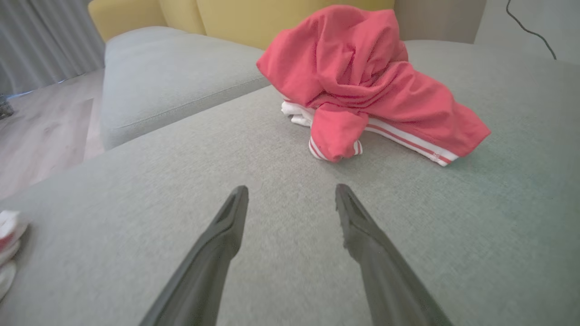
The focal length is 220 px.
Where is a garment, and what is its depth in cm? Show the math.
Pixel: (362, 86)
Edges: (308, 146), (410, 64)
Size in the image = sqrt((410 - 308)**2 + (146 - 64)**2) = 131 px
Physical size ~ 12.0 cm
Depth = focal length * physical size / size in the image = 220 * 12.0 / 131 = 20.2 cm
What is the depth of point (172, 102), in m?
0.520
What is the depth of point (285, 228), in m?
0.173
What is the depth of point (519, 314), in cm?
12.7
